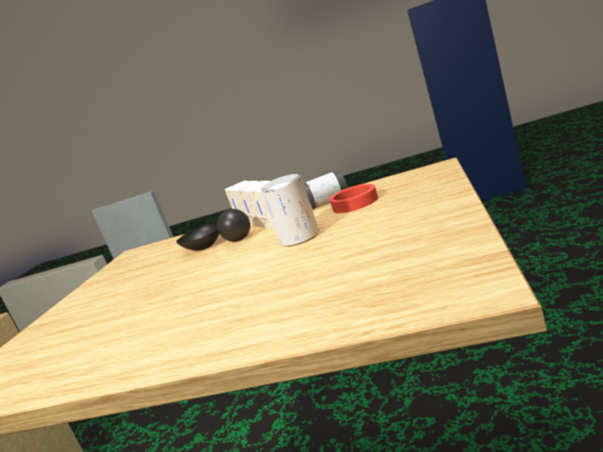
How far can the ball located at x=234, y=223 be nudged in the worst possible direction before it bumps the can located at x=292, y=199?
10 cm
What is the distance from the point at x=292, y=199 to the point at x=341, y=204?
14 cm
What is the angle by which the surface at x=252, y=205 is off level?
90°
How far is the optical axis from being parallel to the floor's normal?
75°
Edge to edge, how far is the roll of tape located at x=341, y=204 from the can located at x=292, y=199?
8 cm
